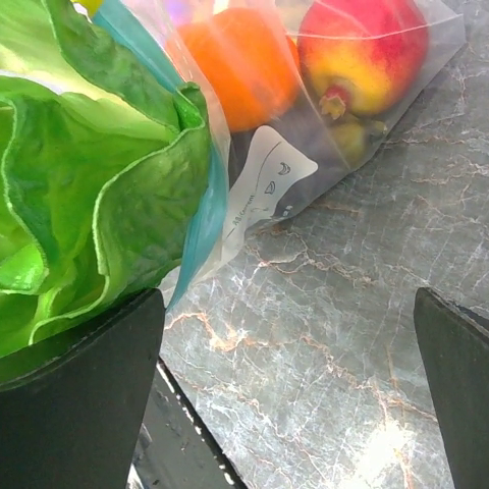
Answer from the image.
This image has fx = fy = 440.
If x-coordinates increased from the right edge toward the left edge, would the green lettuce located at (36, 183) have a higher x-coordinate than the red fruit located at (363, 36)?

yes

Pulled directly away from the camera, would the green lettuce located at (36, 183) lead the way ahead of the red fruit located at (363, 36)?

no

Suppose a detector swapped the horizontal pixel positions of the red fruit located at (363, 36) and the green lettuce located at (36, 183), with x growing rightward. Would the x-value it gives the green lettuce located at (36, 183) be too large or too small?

too large

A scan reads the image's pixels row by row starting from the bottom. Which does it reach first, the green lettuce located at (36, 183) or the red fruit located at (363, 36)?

the green lettuce

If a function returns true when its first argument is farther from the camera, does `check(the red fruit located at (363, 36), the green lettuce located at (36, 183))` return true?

yes

